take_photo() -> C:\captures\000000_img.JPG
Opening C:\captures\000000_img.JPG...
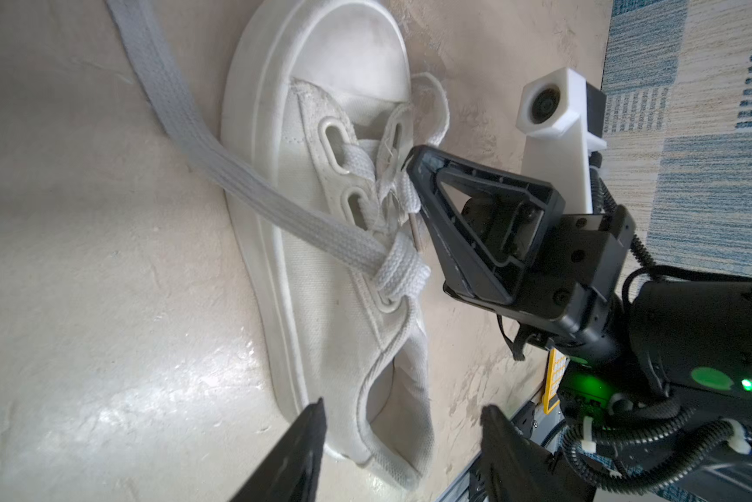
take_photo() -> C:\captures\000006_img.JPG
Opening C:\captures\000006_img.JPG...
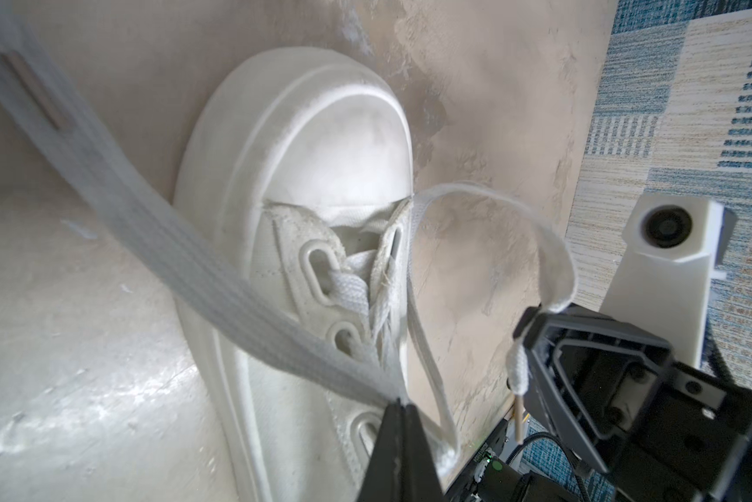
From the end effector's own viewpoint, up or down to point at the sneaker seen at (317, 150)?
up
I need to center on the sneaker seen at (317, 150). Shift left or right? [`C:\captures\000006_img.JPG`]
left
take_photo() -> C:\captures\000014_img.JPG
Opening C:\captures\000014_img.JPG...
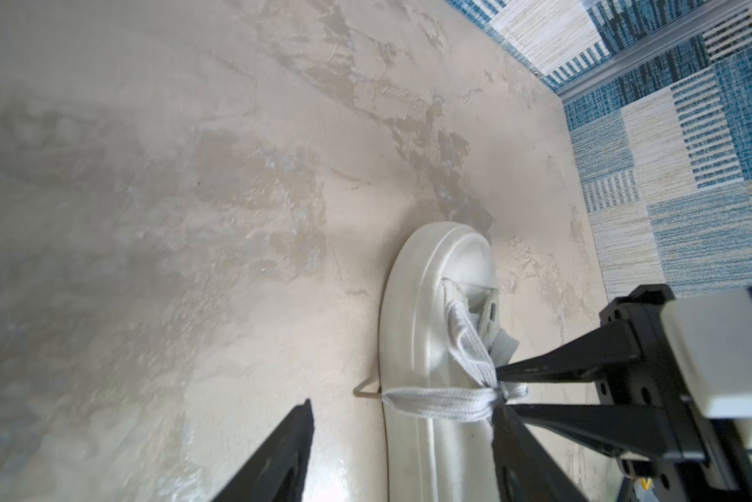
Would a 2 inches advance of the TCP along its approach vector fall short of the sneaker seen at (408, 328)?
yes
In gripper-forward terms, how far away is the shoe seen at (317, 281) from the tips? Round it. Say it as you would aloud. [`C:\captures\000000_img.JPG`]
two inches
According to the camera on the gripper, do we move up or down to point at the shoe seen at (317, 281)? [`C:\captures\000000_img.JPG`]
up
